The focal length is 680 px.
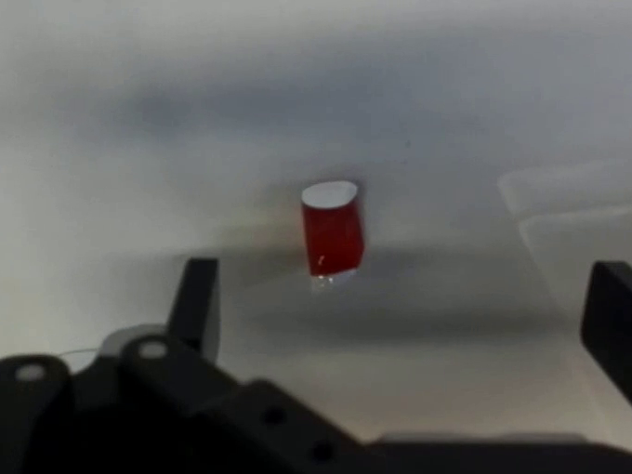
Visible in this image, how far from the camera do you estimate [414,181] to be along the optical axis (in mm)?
205

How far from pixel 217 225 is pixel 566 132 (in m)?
0.105

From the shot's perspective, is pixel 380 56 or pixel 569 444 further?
pixel 380 56

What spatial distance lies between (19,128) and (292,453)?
0.433 ft

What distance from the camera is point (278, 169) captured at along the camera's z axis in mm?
196

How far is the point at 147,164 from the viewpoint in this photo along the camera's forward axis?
19.0 cm

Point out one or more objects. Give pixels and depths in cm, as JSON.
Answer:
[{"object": "smooth white counter", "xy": [508, 89], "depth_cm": 18.7}]

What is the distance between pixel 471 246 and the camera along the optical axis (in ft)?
0.739

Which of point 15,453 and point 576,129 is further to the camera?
point 576,129

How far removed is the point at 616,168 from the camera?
210 mm

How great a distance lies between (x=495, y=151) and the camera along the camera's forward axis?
201 mm

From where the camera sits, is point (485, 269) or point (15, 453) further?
point (485, 269)

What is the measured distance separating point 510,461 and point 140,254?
145mm

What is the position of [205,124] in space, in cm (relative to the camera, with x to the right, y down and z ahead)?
(-3.0, -3.1, 18.3)

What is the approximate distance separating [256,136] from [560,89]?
84 mm

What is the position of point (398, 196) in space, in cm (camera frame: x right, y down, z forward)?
(2.5, -1.2, 20.8)

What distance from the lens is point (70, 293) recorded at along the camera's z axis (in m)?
0.219

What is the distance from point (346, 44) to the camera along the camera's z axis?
17.2 cm
